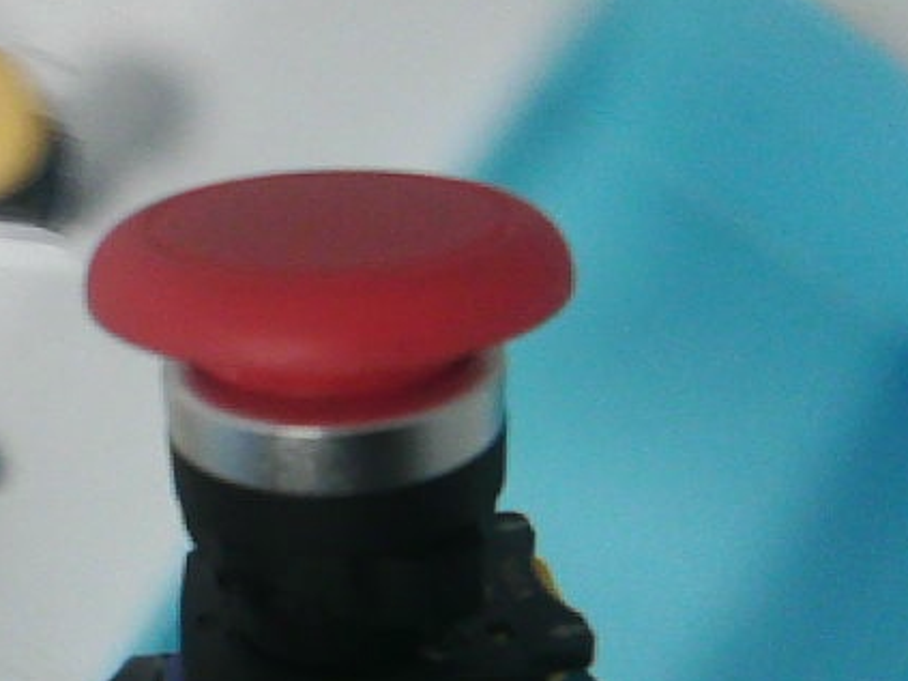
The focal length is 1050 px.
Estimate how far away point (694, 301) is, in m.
0.342
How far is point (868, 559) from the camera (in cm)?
35.2
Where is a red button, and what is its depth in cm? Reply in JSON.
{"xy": [301, 284], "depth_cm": 7.4}
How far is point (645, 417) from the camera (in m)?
0.341
